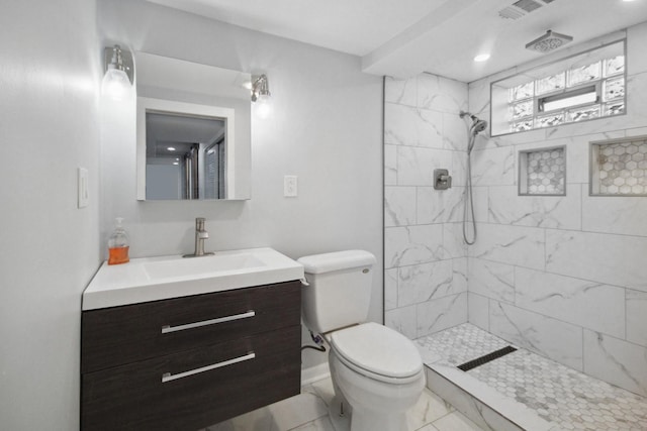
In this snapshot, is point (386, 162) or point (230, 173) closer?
point (230, 173)

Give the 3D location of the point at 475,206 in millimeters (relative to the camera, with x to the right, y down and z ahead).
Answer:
(1324, -79, 2732)

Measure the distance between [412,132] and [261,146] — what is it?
1.23 m

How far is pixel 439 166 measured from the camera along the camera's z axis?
8.45 ft

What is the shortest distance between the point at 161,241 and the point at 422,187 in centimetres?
187

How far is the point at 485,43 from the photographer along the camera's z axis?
1.82 meters

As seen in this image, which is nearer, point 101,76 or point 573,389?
point 101,76

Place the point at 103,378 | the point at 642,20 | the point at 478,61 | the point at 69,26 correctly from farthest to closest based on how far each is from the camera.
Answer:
1. the point at 478,61
2. the point at 642,20
3. the point at 103,378
4. the point at 69,26

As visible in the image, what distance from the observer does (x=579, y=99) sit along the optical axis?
7.13 feet

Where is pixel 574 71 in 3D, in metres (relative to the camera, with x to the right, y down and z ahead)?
(1.75, -1.01, 2.19)

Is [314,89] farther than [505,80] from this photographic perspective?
No

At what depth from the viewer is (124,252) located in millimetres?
1492

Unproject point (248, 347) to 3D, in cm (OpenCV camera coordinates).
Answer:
(-31, 55, 130)

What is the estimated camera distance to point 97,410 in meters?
1.04

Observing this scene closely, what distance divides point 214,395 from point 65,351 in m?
0.61

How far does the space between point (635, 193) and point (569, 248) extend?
48 cm

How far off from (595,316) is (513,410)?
3.03 ft

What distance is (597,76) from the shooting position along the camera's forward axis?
2066mm

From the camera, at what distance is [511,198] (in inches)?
97.5

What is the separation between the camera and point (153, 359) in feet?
3.70

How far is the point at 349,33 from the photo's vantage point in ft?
6.14

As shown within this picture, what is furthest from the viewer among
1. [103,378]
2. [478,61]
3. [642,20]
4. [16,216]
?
[478,61]

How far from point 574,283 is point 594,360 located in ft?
1.60
